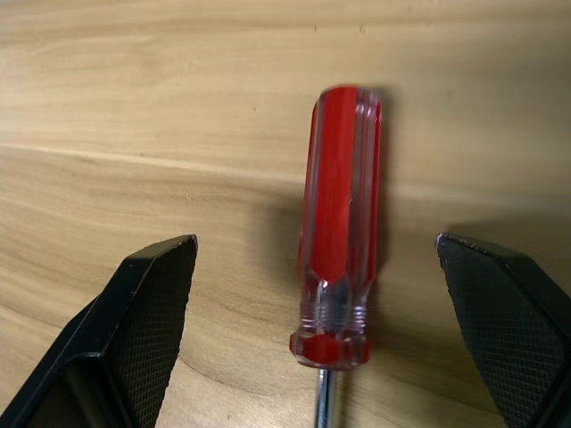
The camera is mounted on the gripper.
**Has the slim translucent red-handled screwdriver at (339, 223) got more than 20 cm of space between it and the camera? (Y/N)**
N

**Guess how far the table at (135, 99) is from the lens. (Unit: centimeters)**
17.4 cm

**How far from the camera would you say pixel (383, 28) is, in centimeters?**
13.1 cm

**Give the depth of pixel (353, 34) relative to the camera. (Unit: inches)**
5.3 in

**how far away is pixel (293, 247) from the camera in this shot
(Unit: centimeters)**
12.5 cm

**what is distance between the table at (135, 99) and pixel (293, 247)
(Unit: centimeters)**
11.5 cm

